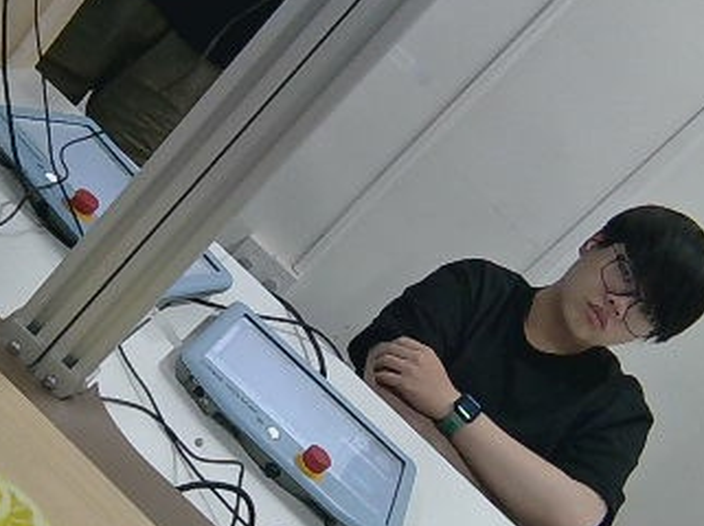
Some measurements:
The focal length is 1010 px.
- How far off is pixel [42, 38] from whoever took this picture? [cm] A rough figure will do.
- The camera is 130 centimeters from pixel [42, 38].
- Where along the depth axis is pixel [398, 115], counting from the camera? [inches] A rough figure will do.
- It's about 98 inches away.
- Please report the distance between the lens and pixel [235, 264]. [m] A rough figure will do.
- About 1.35 meters from the camera.
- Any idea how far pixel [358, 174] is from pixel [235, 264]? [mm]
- Looks like 1213 millimeters.
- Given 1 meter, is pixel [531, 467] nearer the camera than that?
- No.
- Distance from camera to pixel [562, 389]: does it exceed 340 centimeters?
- No.
